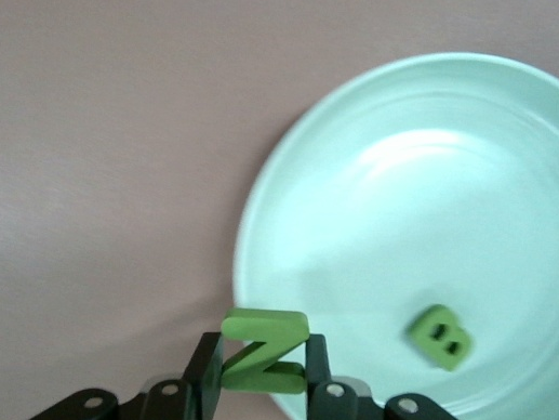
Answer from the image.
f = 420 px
how far away is the spot at [114, 105] from the camera in this shot
Options: 0.20 m | 0.11 m
0.20 m
The green plate @ [264, 218]: less than 0.1 m from camera?
Options: Yes | No
No
How far does the camera sit from the spot at [237, 117]?
Options: 0.39 m | 0.73 m | 0.11 m | 0.20 m
0.20 m
The spot at [301, 340] or the spot at [4, 134]: which one is farther away from the camera?
Options: the spot at [4, 134] | the spot at [301, 340]
the spot at [4, 134]
I want to know how far the spot at [505, 332] is from the camera.
Options: 0.22 m | 0.46 m
0.22 m
the depth at the spot at [520, 277]?
Options: 0.21 m | 1.27 m | 0.39 m | 0.70 m
0.21 m
Has the spot at [507, 144] got more than 0.14 m of space between it and the camera?
Options: No | Yes
Yes
